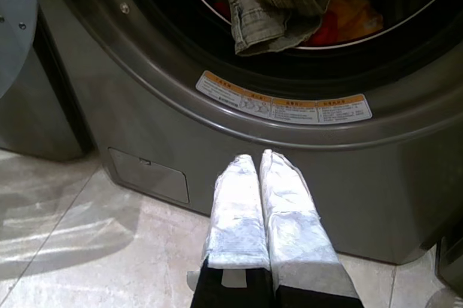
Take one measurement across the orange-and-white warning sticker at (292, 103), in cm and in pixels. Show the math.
Real size ≈ 23.9 cm
Endpoints: (196, 89), (371, 115)
Apparent size = √((371 − 196)² + (115 − 89)²) = 177 px
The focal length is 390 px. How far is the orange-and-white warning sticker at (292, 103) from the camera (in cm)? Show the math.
Distance = focal length × real size ÷ apparent size = 390 × 23.9 ÷ 177 = 52.7 cm
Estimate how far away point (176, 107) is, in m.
0.555
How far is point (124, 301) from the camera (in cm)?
70.7
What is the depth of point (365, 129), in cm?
50.0
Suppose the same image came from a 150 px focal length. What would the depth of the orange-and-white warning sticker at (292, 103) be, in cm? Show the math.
Distance = focal length × real size ÷ apparent size = 150 × 23.9 ÷ 177 = 20.3 cm
